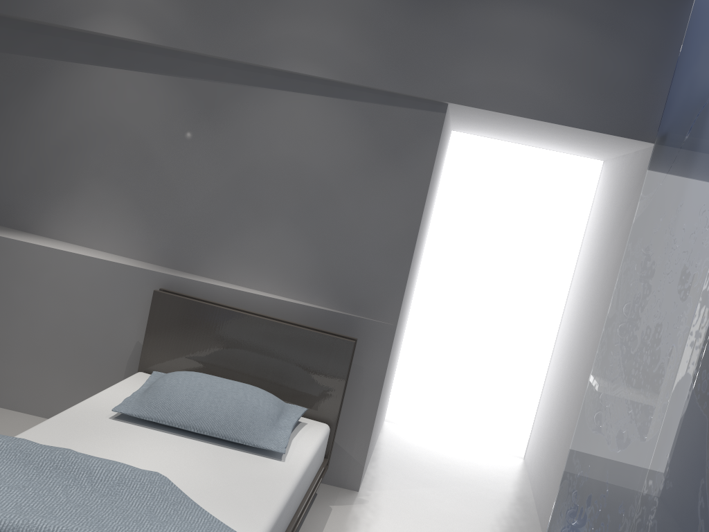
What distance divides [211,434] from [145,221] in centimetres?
132

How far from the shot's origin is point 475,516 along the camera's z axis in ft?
10.5

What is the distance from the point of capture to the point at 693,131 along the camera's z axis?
7.49 ft

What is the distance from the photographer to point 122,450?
223cm

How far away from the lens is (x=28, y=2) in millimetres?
3112

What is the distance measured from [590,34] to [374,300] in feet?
5.17

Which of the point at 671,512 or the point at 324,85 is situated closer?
the point at 671,512

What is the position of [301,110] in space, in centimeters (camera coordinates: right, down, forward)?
(-26, -77, 303)

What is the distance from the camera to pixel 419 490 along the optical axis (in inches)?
131

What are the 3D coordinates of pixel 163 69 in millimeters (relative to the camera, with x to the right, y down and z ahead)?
(-976, -1001, 3130)

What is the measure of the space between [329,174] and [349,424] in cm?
127

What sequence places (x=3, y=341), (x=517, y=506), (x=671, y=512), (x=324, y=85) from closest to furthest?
(x=671, y=512) → (x=324, y=85) → (x=3, y=341) → (x=517, y=506)

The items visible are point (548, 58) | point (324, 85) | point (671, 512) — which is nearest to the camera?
point (671, 512)

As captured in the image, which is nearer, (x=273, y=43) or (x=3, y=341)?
(x=273, y=43)

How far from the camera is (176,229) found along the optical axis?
3203 mm

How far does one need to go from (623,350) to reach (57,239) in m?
2.87

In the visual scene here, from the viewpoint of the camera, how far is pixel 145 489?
1.93 metres

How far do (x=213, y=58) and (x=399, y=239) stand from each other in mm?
1302

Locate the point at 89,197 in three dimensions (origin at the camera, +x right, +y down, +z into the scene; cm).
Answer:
(-141, -36, 327)

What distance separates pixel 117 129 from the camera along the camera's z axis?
10.5 ft

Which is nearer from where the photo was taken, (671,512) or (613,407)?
(671,512)

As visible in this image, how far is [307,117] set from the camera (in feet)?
9.93

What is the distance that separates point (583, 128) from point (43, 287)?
9.05 ft
